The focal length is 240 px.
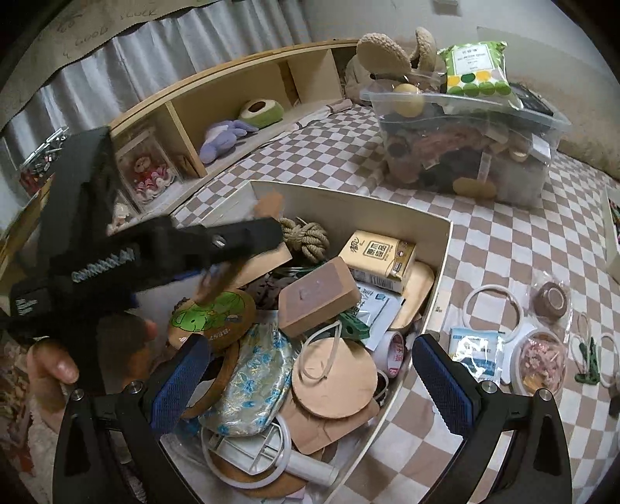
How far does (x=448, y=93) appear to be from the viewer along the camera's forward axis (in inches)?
9.63

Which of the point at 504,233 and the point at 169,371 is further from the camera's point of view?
the point at 504,233

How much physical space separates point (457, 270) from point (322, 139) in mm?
531

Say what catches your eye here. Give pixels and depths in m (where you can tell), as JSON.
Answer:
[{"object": "white ring", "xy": [492, 310]}, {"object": "blue-and-white packet", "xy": [475, 349], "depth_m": 0.194}, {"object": "bagged tape roll", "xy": [550, 299]}, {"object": "box", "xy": [442, 248]}]

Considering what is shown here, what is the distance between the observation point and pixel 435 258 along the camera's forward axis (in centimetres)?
22.5

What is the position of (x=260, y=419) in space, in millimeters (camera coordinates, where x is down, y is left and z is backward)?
(105, 35, -137)

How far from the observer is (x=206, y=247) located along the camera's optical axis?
8.6 cm

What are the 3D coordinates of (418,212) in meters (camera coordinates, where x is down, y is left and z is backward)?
(-0.051, -0.101, -0.207)

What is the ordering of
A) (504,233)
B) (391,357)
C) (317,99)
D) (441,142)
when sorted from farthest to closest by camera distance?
(317,99)
(441,142)
(504,233)
(391,357)

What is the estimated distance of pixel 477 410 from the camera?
0.053 m

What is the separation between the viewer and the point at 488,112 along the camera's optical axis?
0.228 metres

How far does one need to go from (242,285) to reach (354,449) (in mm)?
210

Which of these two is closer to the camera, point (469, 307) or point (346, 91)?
point (469, 307)

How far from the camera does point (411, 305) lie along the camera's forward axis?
216 mm

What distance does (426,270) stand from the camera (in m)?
0.234

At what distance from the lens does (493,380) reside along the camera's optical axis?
0.168 meters

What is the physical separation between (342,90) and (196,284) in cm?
97.7

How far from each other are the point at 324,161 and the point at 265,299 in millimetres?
421
